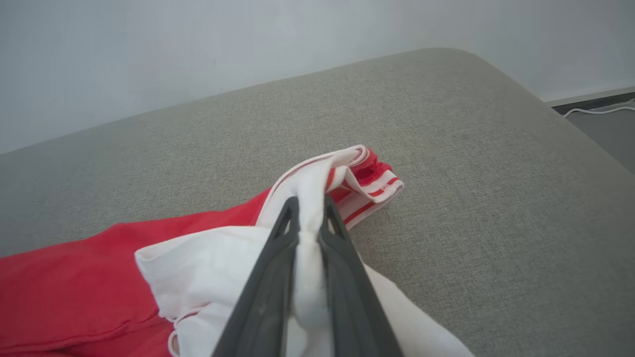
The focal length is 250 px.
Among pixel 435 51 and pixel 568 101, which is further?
pixel 568 101

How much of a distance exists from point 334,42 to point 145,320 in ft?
1.644

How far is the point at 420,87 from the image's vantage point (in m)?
0.292

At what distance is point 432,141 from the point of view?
227 millimetres

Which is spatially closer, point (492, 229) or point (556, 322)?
point (556, 322)

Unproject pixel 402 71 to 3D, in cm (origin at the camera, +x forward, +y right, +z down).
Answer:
(32.6, 11.6, -14.1)

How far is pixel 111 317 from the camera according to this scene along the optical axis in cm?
15.1

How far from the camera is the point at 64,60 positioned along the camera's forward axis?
437mm

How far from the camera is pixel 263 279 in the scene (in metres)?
0.064

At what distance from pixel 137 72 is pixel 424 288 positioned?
0.599 metres

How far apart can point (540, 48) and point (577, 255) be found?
594 mm

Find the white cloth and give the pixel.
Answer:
(307, 257)

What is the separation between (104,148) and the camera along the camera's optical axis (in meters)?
0.311

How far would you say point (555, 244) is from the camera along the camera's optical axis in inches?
6.15

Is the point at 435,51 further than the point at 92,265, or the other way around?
the point at 435,51

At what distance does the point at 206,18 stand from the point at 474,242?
0.514m

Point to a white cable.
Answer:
[605,112]

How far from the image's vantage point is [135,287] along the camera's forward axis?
161mm

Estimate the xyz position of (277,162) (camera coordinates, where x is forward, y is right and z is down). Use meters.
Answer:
(0.236, -0.038, -0.014)
